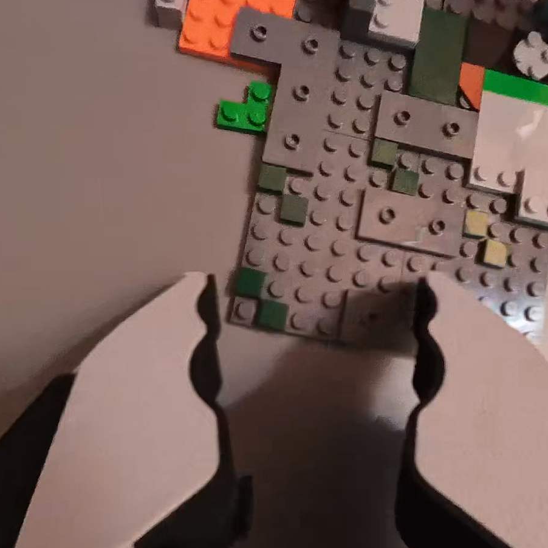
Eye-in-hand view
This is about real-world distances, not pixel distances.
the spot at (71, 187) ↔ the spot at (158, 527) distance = 11.5 cm
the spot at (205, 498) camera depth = 6.9 cm
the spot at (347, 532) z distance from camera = 13.6 cm
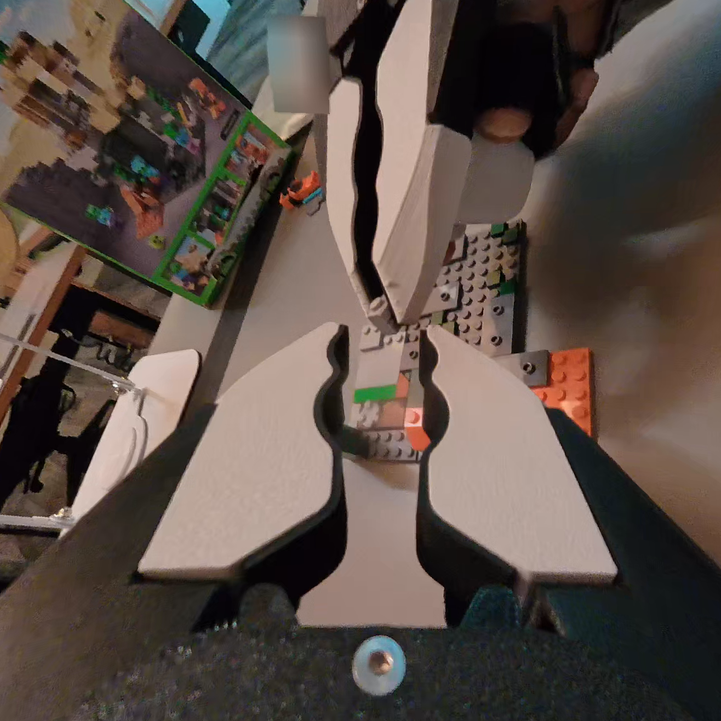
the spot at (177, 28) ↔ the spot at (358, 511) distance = 211.0 cm
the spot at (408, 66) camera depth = 12.4 cm
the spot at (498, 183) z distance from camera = 14.2 cm
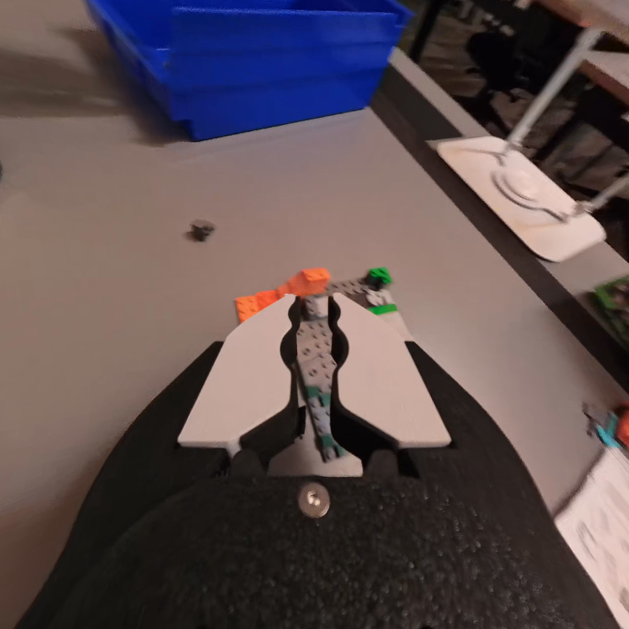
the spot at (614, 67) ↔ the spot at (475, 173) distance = 143.2 cm
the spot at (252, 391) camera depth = 7.6 cm
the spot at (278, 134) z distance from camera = 31.9 cm
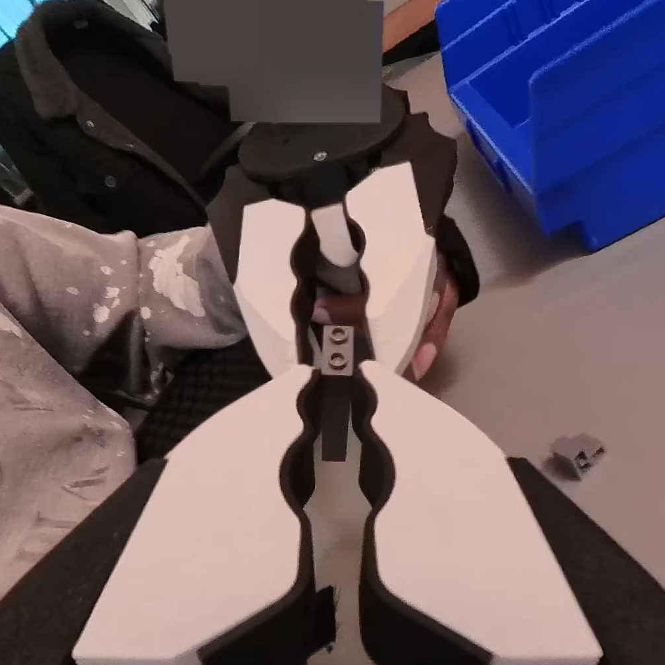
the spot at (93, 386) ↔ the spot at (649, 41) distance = 42.9 cm
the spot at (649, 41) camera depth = 22.1 cm
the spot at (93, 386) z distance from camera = 45.0 cm
